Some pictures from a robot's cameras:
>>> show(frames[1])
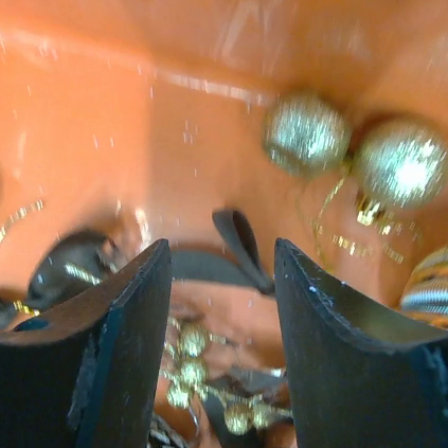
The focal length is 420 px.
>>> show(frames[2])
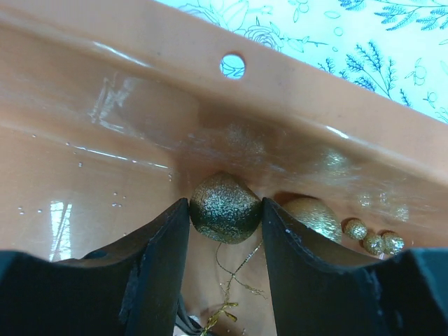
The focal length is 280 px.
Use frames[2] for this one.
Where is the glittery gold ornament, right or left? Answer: Right.
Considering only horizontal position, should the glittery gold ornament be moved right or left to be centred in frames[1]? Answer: Left.
